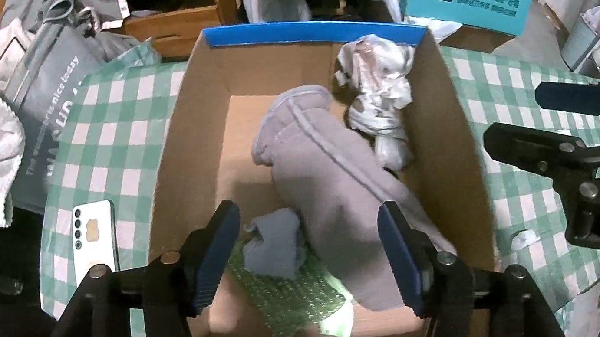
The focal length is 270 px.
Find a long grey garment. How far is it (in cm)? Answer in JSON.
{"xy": [334, 172], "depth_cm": 20.7}
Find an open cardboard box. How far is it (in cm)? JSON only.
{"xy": [196, 120], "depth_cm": 22.8}
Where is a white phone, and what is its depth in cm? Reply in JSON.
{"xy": [93, 238], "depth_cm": 23.4}
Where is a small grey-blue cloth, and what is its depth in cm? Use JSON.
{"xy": [274, 246], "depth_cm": 19.8}
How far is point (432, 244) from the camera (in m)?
0.079
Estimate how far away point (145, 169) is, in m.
0.288
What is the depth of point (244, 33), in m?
0.238
